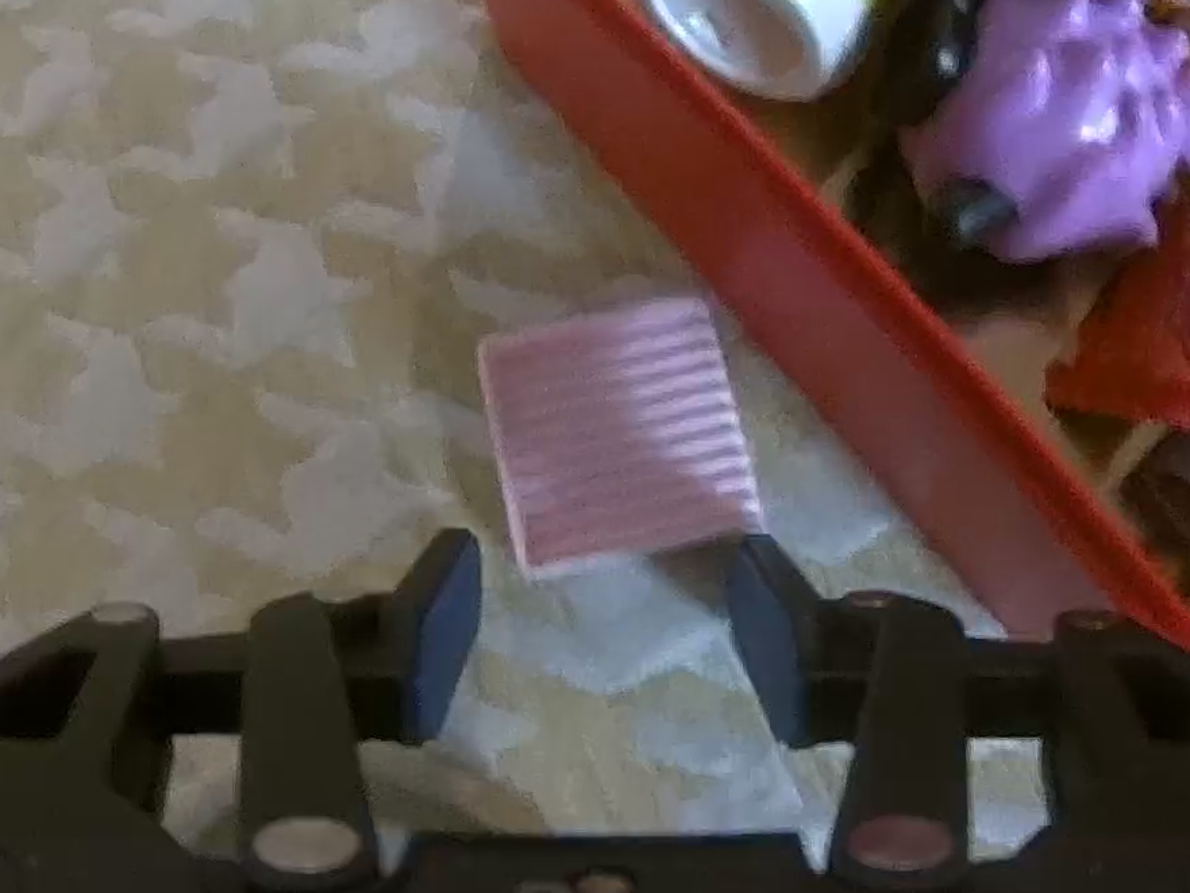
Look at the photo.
Prompt: Would the purple toy be on the left or right hand side of a person looking over the camera's shoulder? Return JSON.
Response: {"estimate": "right"}

Prompt: Which side of the image is free of the purple toy, right or left? Return JSON.
Response: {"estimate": "left"}

